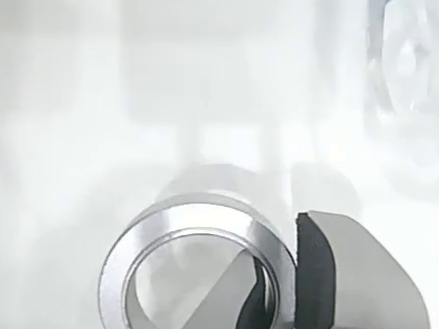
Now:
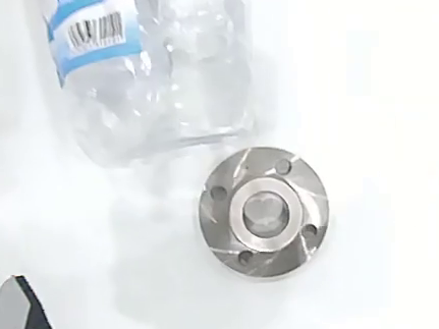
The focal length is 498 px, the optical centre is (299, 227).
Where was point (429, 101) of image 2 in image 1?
out of view
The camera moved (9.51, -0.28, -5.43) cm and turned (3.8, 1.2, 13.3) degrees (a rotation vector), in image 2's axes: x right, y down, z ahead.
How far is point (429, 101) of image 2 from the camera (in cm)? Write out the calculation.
Match in image 1: out of view, so can't triangulate
Depth ≈ 22.3 cm
